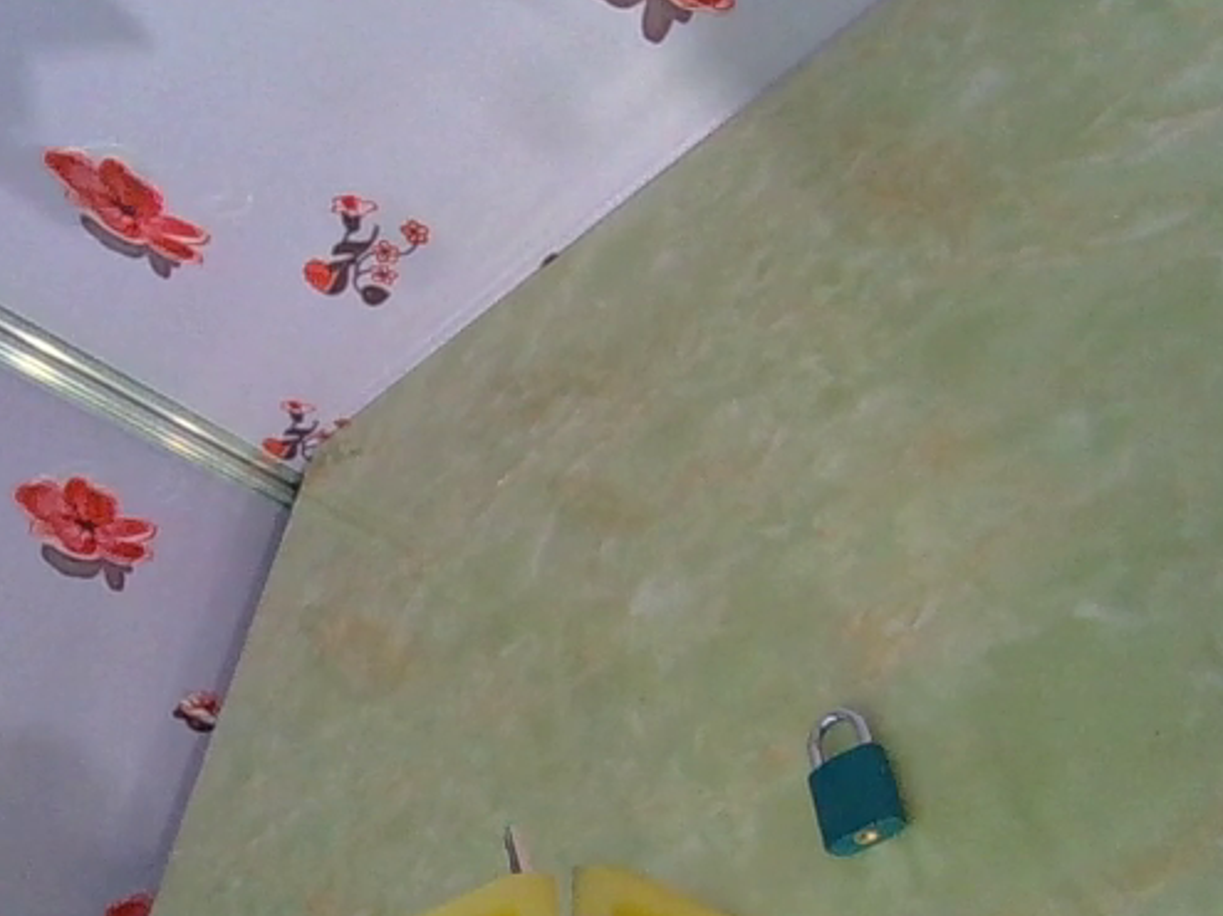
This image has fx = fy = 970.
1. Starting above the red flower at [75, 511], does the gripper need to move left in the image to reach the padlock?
no
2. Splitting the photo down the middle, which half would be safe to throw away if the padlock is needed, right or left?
left
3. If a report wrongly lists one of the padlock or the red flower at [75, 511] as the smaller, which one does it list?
the red flower
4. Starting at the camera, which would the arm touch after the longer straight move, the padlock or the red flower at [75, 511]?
the red flower
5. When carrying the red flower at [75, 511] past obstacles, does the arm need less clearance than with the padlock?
no
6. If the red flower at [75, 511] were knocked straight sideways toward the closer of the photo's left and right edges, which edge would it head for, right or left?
left
